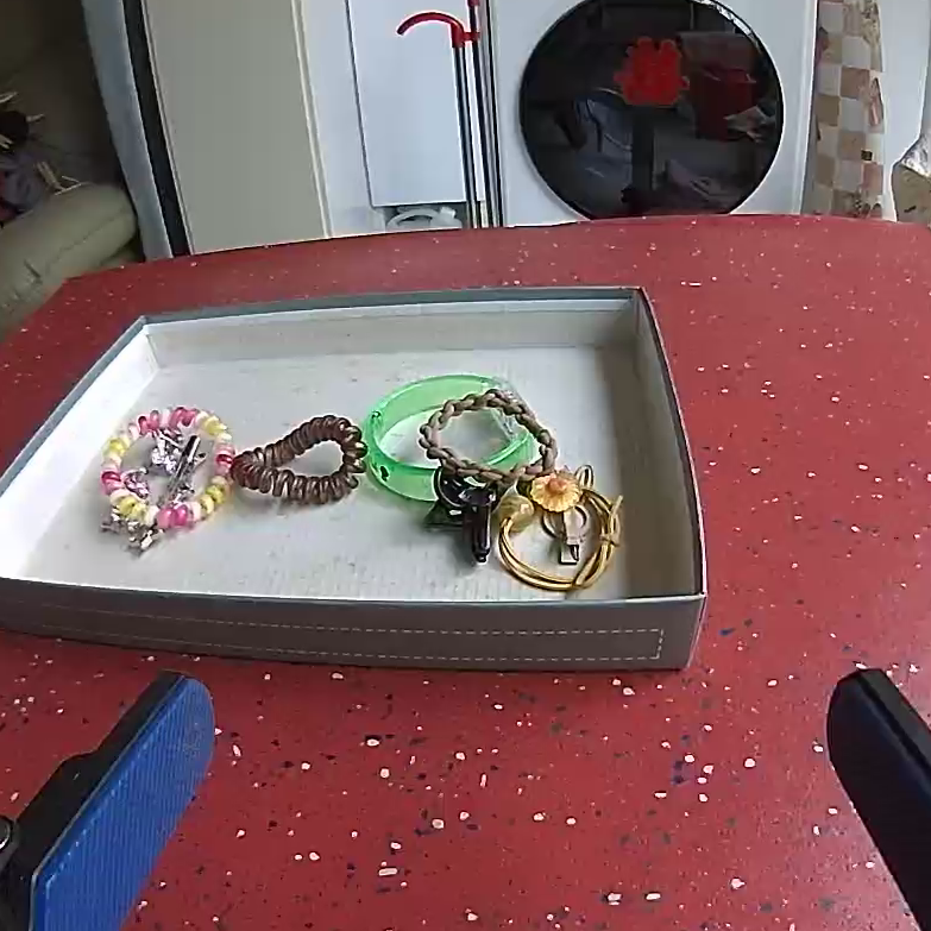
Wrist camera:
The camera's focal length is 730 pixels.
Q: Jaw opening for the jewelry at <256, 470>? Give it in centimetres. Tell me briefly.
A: roughly 4.9 cm
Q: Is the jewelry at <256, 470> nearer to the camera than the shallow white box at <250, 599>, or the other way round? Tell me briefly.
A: The shallow white box is nearer.
